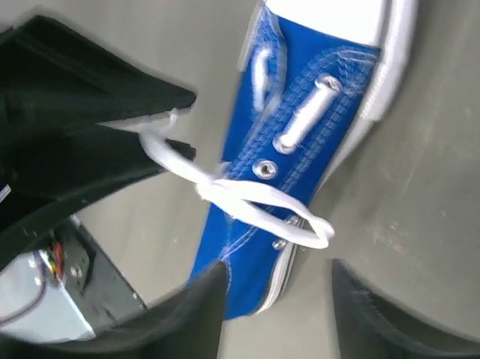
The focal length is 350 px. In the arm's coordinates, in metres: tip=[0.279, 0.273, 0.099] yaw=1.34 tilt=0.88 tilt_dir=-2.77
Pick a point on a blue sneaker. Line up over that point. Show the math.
Blue sneaker: pixel (322, 62)
Where the gripper would land: (332, 242)
Gap right in the picture: about 0.000 m
Gap up in the picture: about 0.089 m
Picture right, in the arm's axes = (cos(yaw), sin(yaw)) = (cos(1.34), sin(1.34)) = (0.229, 0.973)
Picture up, in the arm's axes = (-sin(yaw), cos(yaw)) = (-0.973, 0.229)
Move = gap right * picture right + gap up * picture up = 0.000 * (0.229, 0.973) + 0.089 * (-0.973, 0.229) = (-0.087, 0.020) m
Target = tip + move = (0.279, 0.273) + (-0.087, 0.020) = (0.192, 0.293) m
Distance to move = sqrt((-0.087)^2 + 0.020^2) = 0.089 m
Lined up before moving (within 0.02 m)? 0.089 >= 0.02, so no
